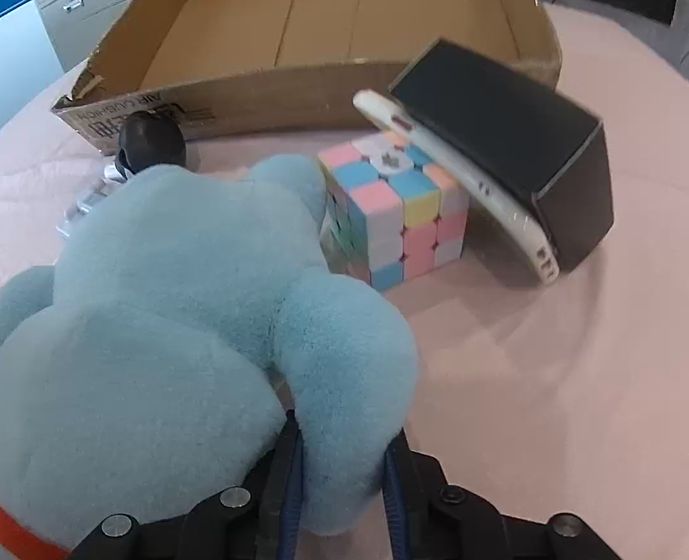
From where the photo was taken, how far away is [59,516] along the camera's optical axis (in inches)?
2.50

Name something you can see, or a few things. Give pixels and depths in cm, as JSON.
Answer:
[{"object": "pink-clothed round table", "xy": [662, 370], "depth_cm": 15.6}]

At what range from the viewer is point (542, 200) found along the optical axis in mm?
126

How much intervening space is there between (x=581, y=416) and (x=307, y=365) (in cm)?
13.5

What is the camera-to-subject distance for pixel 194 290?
0.103 meters

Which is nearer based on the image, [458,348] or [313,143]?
[458,348]

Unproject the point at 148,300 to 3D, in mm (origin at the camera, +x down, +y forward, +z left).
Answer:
(5, 100, 55)

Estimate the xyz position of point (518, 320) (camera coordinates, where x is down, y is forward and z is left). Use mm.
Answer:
(19, 185, -88)

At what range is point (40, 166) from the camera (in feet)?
1.231

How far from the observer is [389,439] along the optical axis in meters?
0.097

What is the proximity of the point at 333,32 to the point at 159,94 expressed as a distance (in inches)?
7.80

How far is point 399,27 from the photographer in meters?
0.346

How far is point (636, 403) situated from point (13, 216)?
0.549 m

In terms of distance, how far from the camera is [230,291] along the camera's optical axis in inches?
4.16

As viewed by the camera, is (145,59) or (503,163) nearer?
(503,163)

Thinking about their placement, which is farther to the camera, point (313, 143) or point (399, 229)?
point (313, 143)

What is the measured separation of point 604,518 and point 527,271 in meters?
0.135

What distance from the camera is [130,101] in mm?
263
